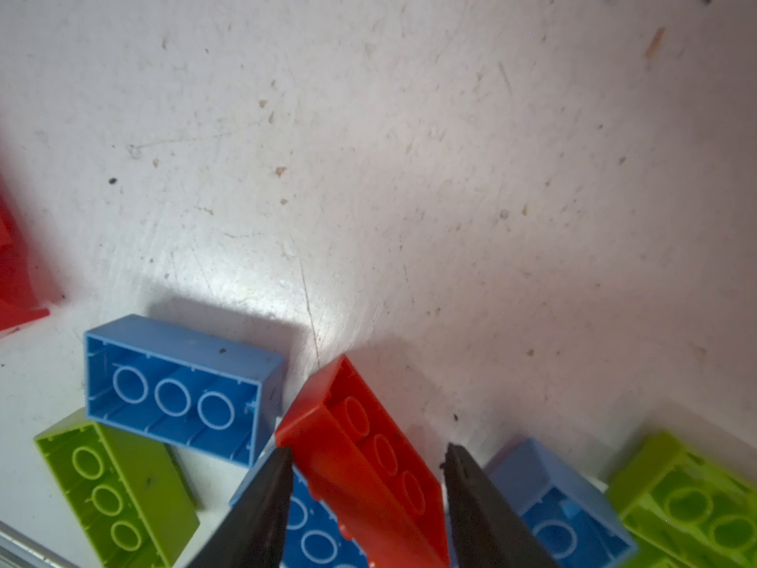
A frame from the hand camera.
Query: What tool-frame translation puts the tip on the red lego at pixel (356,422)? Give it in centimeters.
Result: left 0.2 cm / up 0.1 cm / forward 1.3 cm
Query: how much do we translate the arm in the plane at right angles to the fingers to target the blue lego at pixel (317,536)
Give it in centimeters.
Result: left 1.6 cm / down 4.0 cm
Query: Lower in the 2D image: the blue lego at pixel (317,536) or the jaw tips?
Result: the blue lego at pixel (317,536)
